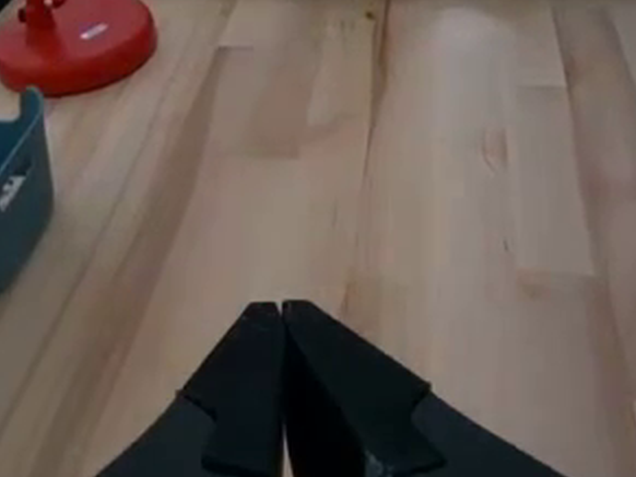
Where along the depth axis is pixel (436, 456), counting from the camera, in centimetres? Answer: Pixel (436, 456) sits about 6.4 cm away.
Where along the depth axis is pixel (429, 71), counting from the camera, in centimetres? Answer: Pixel (429, 71) sits about 57.1 cm away.
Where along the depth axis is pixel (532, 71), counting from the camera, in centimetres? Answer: Pixel (532, 71) sits about 56.6 cm away.
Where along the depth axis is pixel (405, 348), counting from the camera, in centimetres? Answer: Pixel (405, 348) sits about 38.4 cm away.
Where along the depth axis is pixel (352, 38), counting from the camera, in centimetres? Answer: Pixel (352, 38) sits about 61.2 cm away.
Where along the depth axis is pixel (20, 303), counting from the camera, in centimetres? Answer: Pixel (20, 303) sits about 40.7 cm away.
